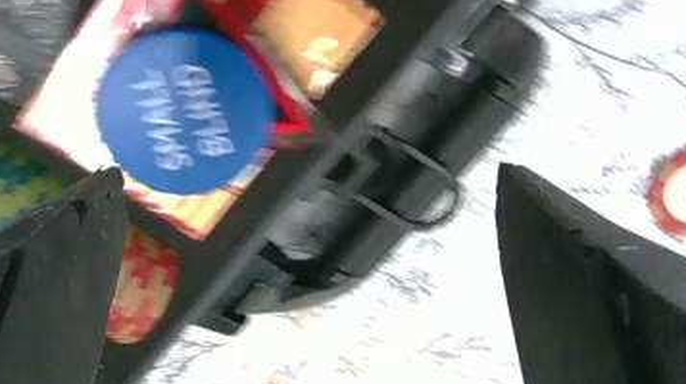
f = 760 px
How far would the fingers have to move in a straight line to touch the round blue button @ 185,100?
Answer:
6.5 cm
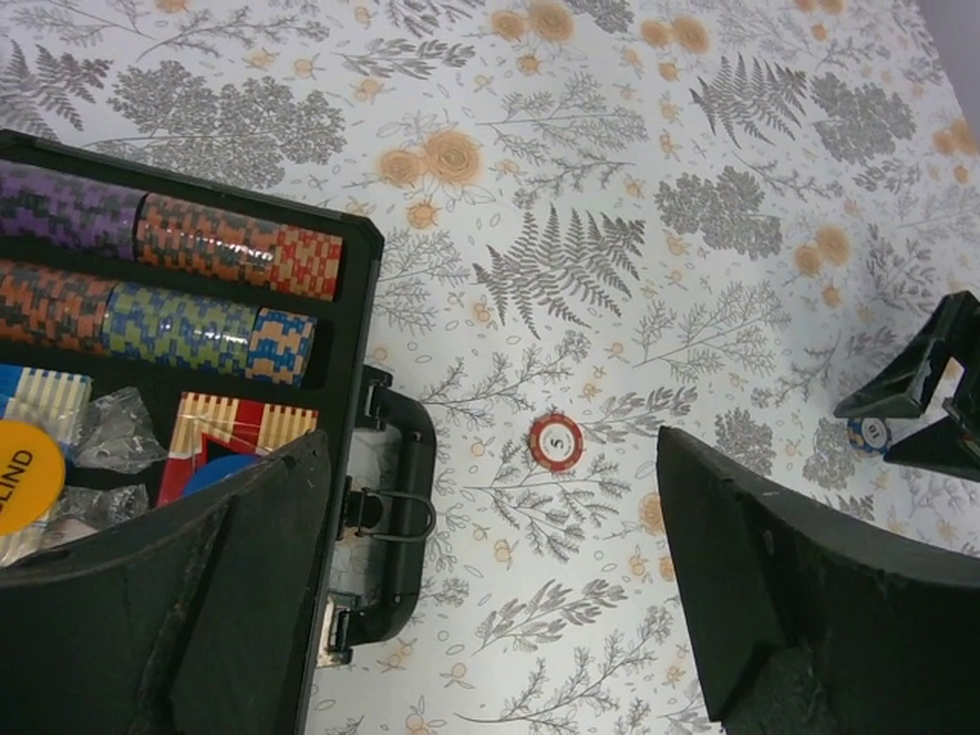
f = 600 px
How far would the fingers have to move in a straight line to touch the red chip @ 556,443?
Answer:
27.1 cm
